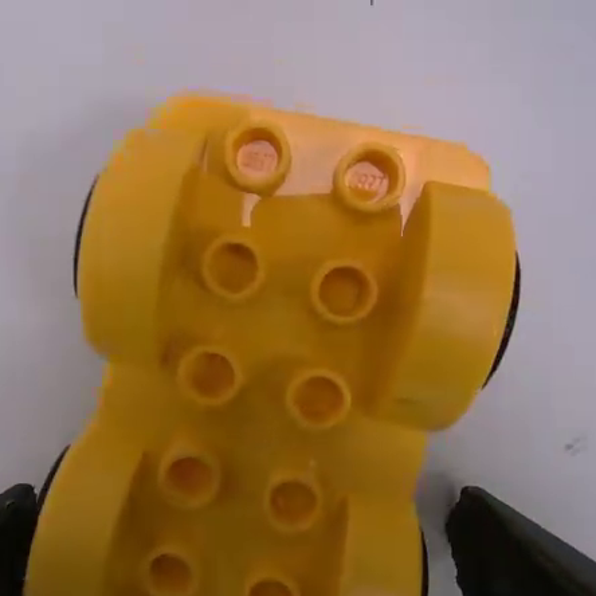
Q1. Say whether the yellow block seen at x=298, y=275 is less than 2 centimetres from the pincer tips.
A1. Nope.

